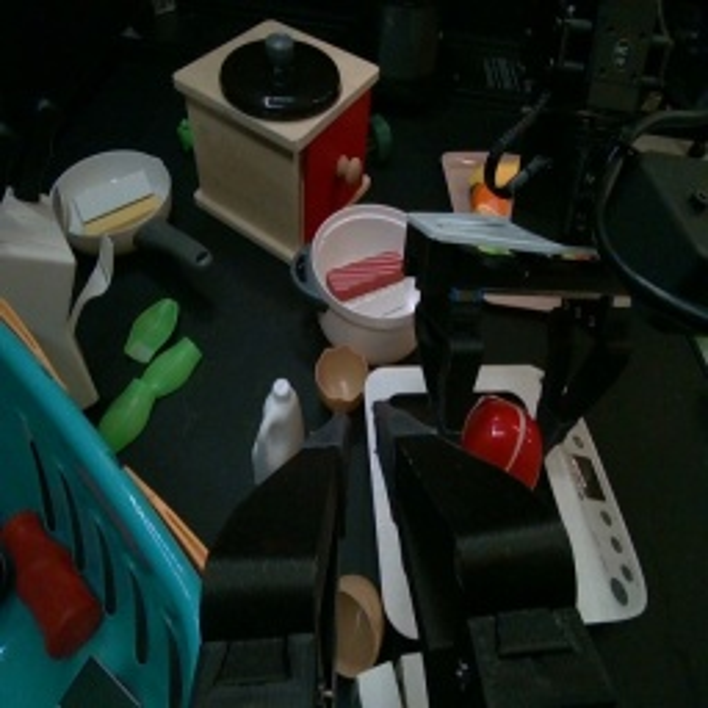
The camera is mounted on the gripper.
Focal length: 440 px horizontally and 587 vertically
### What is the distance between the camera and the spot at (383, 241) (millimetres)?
~463 mm

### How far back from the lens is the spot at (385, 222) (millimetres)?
~456 mm

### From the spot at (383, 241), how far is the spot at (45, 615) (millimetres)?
~364 mm

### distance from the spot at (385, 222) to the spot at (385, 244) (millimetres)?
~18 mm

